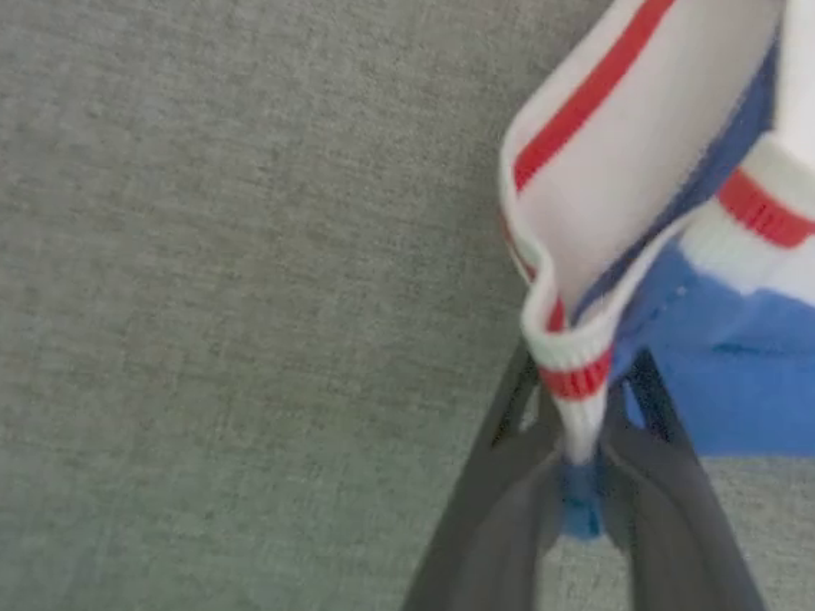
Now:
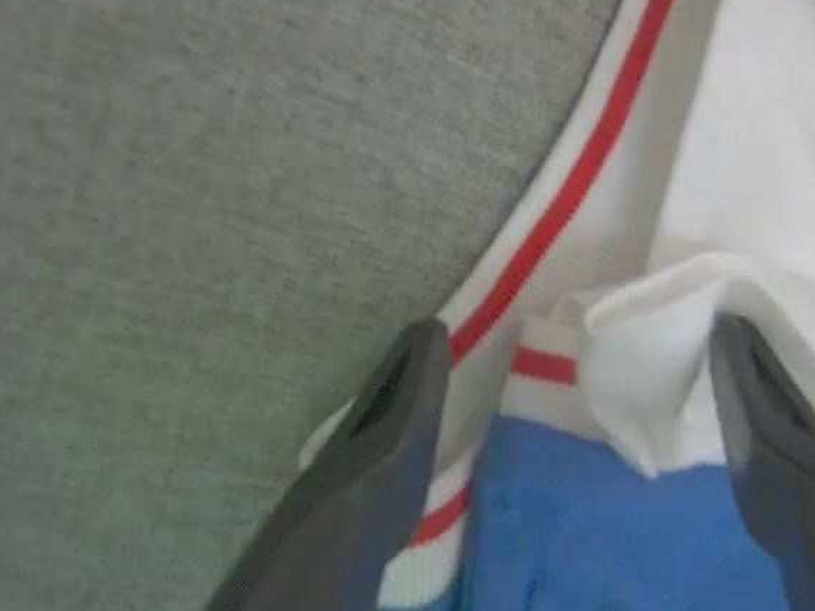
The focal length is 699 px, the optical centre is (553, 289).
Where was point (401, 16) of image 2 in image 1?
[243, 451]
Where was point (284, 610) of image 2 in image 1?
on the gripper
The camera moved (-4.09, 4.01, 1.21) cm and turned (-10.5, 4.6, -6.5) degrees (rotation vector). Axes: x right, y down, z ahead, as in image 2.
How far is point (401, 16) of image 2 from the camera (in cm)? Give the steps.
Same point in image 1: (243, 451)
Lens distortion: small
Corrected for the turn = (243, 451) rotated by (10.5, -4.6, 6.5) degrees = (171, 284)
Disparity in y = 284 − 16 = 268 px
Pixels from centre = 284 − 289 = -5 px
Depth = (focal length × move down − pixels from centre × move ahead) ÷ disparity = (699 × 4.01 − (-5) × 1.21) ÷ 268 = (2802.99 − (-6.05)) ÷ 268 = 2809.04 ÷ 268 = 10.5 cm
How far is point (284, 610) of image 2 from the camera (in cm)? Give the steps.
Same point in image 1: it moves with the camera, so can't triangulate
Depth ≈ 6.5 cm
